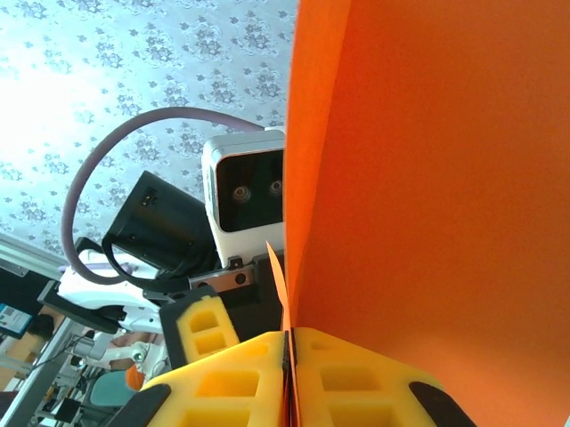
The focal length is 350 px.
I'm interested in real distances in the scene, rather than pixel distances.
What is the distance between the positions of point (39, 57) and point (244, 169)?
0.588 metres

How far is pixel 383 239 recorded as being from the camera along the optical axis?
0.466 ft

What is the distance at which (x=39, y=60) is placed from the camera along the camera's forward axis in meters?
0.552

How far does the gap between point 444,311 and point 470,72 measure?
98 mm

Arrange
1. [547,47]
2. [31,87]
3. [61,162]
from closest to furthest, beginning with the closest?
[547,47], [31,87], [61,162]

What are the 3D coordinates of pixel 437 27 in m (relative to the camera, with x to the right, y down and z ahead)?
(0.059, -0.073, 0.134)

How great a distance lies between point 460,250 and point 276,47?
1.892 ft

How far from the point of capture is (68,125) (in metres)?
0.597

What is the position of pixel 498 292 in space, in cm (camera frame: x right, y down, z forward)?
(9.0, 3.3, 14.7)

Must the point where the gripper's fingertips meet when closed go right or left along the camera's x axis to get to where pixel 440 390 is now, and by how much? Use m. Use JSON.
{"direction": "right", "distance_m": 0.026}

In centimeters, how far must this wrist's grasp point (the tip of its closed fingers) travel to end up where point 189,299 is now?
7.1

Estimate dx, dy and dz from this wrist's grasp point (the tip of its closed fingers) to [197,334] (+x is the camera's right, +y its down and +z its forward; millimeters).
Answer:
(-36, 12, 42)

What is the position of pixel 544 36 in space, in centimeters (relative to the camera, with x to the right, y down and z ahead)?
(10.1, -6.9, 13.5)

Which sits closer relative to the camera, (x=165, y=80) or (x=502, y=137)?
(x=502, y=137)

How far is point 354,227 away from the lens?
5.54 inches

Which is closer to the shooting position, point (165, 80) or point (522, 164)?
point (522, 164)

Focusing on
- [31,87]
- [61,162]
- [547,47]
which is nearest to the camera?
[547,47]

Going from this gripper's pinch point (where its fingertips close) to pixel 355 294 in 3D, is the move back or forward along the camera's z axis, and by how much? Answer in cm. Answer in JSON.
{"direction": "forward", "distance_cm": 4.8}

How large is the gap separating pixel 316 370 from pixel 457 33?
0.136 meters

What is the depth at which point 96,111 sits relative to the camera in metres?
0.595

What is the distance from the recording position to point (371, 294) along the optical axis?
0.142 metres

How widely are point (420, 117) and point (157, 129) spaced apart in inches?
22.17

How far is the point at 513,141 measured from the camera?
0.140 meters

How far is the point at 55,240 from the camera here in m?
0.690

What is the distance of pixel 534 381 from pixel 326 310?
9.5 cm

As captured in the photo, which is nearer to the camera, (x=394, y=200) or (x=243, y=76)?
(x=394, y=200)

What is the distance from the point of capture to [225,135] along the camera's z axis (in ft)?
0.546
